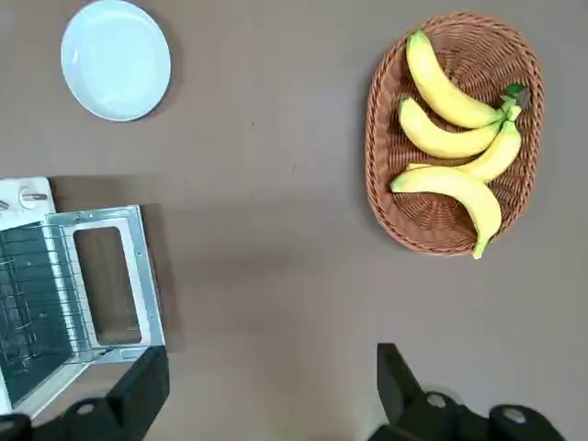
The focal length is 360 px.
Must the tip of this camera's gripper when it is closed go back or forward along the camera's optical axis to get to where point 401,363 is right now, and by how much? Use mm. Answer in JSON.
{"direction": "back", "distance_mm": 36}

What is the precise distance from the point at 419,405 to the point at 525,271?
0.606 metres

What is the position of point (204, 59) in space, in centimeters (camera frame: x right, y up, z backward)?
(-14.3, 25.7, -55.9)

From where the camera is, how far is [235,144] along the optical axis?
22.86 inches

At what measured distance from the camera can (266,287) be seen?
625 millimetres

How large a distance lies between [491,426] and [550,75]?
612 millimetres

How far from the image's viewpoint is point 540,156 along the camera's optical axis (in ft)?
1.807

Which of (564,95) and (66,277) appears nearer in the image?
(564,95)

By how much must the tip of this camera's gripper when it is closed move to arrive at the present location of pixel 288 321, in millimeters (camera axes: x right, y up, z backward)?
(-4, -122, -479)

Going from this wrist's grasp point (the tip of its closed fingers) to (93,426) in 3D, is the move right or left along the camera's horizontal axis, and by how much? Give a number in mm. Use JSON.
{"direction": "left", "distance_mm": 41}

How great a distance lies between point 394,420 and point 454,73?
1.822ft

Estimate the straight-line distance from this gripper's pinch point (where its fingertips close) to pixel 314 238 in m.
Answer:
0.449

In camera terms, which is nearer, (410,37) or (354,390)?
(410,37)

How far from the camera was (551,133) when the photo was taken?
543 mm

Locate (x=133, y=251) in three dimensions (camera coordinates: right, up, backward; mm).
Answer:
(-274, -49, -600)

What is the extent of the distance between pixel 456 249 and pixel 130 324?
582 mm

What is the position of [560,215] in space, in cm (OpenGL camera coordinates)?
(42.6, 1.1, -56.6)

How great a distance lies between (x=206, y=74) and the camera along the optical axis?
0.563 m

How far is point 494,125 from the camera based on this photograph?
507 millimetres

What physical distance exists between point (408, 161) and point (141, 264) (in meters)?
0.473

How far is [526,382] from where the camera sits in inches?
24.61

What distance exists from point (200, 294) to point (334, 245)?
10.07 inches

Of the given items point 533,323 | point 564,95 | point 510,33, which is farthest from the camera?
point 533,323

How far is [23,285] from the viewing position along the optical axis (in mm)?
613

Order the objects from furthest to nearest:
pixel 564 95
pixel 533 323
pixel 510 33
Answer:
1. pixel 533 323
2. pixel 564 95
3. pixel 510 33

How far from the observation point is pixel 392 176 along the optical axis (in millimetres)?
555

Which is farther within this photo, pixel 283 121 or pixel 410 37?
pixel 283 121
